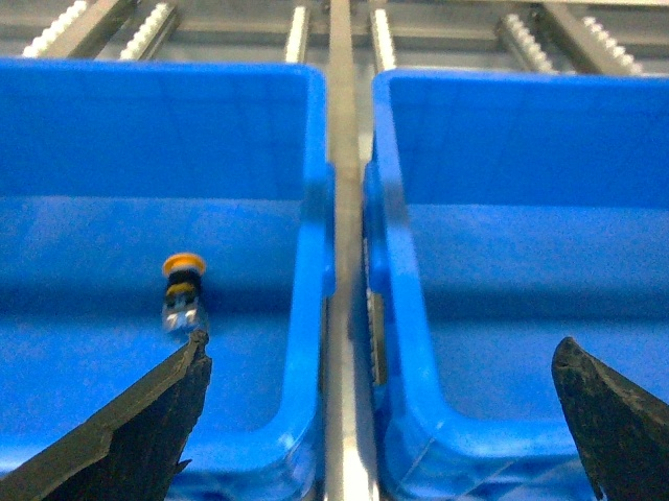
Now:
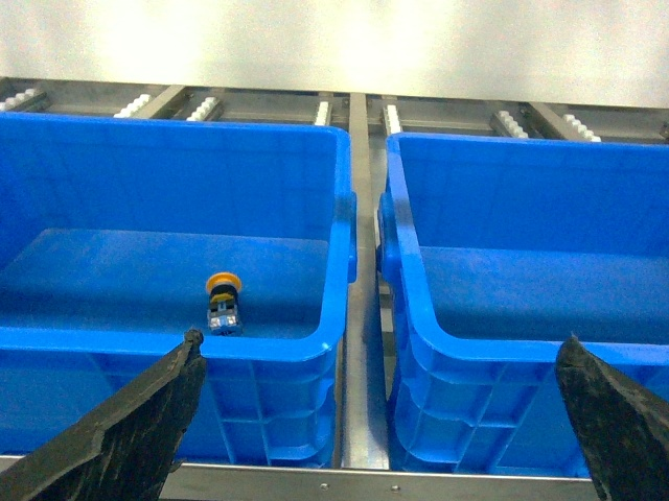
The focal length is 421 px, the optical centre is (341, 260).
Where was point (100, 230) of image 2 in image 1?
[31, 196]
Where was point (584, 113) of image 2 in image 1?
[605, 14]
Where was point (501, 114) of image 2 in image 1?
[509, 18]
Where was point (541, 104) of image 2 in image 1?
[557, 5]
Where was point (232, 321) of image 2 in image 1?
[193, 319]
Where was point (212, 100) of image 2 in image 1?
[165, 7]
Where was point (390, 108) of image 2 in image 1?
[378, 13]
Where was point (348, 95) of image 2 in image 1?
[329, 0]
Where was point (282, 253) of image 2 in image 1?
[251, 220]
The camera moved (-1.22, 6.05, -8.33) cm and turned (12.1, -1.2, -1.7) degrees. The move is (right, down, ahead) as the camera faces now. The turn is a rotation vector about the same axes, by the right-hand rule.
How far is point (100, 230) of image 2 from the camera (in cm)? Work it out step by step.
Match in image 1: (31, 196)
Lens distortion: small
Without the rotation = (31, 196) rotated by (-12.1, 1.2, 1.7) degrees = (49, 277)
Shift in x = 49 - 100 = -51 px
Pixels from centre = 49 - 341 = -292 px
Depth = (focal length · move right - pixels from centre · move ahead) / shift = (421 · (-1.22) - (-292) · (-8.33)) / (-51) = (-513.62 - 2432.36) / (-51) = -2945.98 / (-51) = 57.8 cm
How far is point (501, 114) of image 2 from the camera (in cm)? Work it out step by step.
Match in image 1: (509, 18)
Lens distortion: small
Without the rotation = (509, 18) rotated by (-12.1, 1.2, 1.7) degrees = (509, 128)
Shift in y = 128 - 114 = 14 px
Pixels from centre = 128 - 260 = -132 px
Depth = (focal length · move down - pixels from centre · move ahead) / shift = (421 · 6.05 - (-132) · (-8.33)) / 14 = (2547.05 - 1099.56) / 14 = 1447.49 / 14 = 103.4 cm
